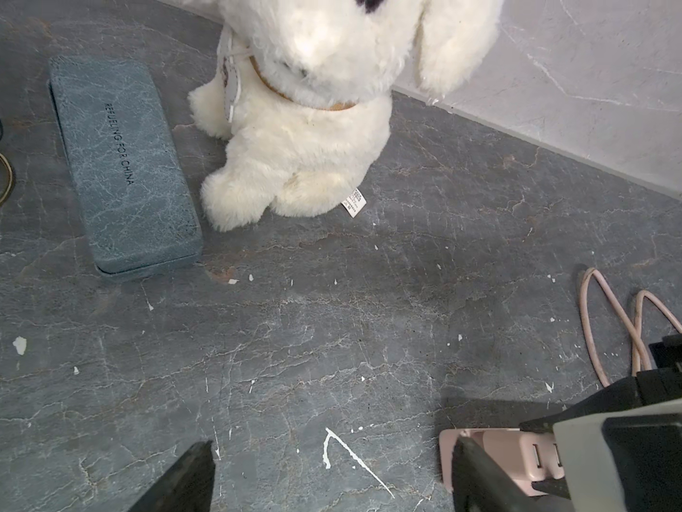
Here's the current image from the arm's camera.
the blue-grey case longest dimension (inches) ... 6
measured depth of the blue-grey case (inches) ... 9
